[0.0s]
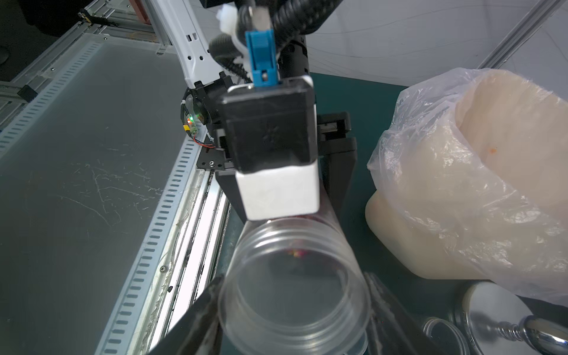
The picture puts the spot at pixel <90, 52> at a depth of 0.589 metres.
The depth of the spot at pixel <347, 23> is 0.559 metres.
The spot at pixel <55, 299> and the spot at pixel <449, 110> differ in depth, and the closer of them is the spot at pixel <449, 110>.
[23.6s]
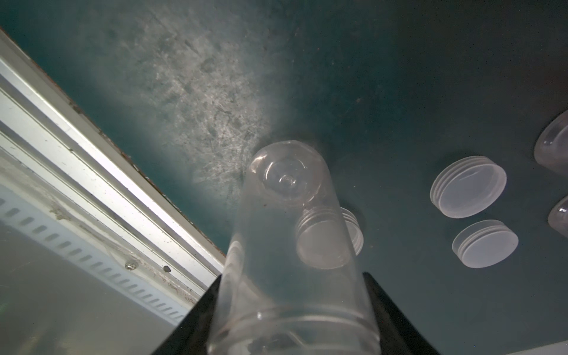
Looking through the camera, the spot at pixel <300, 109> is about 0.143 metres away.
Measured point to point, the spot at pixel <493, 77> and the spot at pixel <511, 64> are 0.011 metres apart.
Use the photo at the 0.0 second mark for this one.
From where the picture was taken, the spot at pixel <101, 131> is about 0.465 metres away.
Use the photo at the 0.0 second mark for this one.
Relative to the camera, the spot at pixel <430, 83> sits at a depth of 0.273 metres.
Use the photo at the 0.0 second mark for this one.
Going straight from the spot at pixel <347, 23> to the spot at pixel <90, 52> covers 0.756 metres.
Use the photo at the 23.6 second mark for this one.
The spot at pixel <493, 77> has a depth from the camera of 0.138 metres.
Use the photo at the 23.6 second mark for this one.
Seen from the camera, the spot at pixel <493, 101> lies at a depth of 0.147 metres.
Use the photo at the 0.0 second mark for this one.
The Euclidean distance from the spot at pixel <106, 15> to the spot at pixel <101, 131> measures 0.488 metres.
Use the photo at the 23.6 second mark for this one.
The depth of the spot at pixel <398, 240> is 0.215 metres.
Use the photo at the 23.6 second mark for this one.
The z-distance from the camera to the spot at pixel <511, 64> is 0.135 metres.
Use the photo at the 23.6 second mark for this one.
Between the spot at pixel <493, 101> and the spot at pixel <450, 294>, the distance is 0.250 metres.
